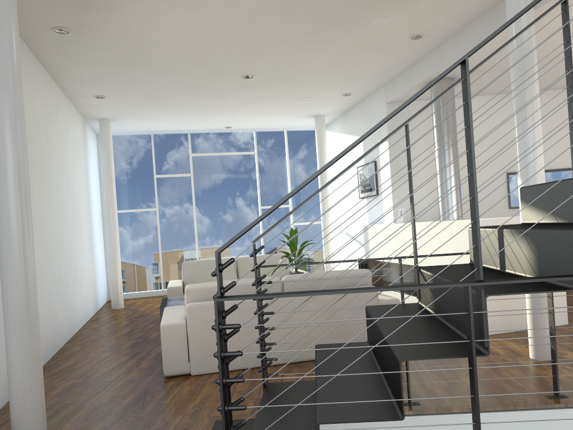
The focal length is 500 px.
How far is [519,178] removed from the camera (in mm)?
2974

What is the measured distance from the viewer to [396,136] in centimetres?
560

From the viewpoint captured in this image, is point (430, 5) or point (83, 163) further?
point (83, 163)

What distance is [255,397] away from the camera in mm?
2623

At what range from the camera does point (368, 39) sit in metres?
4.15

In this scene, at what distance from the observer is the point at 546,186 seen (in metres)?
2.01

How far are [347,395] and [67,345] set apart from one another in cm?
343

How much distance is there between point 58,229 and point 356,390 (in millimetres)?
3593

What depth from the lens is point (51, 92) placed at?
4.51m

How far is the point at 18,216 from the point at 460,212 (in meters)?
3.80

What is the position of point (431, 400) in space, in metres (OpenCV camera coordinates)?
(0.71, 0.84, 2.42)

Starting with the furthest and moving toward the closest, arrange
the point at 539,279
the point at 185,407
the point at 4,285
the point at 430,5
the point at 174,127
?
the point at 174,127 > the point at 430,5 > the point at 185,407 > the point at 4,285 > the point at 539,279

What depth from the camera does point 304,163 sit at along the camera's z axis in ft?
26.1

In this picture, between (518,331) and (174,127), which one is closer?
(518,331)

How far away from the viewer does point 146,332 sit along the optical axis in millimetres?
4617

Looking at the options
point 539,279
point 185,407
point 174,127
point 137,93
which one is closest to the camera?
point 539,279

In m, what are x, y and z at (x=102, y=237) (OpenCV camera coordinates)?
(-2.62, 0.13, 7.04)

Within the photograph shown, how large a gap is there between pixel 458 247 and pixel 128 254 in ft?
16.6

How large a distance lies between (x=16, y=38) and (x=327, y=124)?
5.63m

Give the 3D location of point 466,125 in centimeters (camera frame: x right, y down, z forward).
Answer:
(51, -29, 140)

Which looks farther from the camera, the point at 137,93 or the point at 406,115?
the point at 406,115

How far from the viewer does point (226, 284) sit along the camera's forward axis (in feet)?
10.5

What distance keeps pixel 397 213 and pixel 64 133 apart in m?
3.60
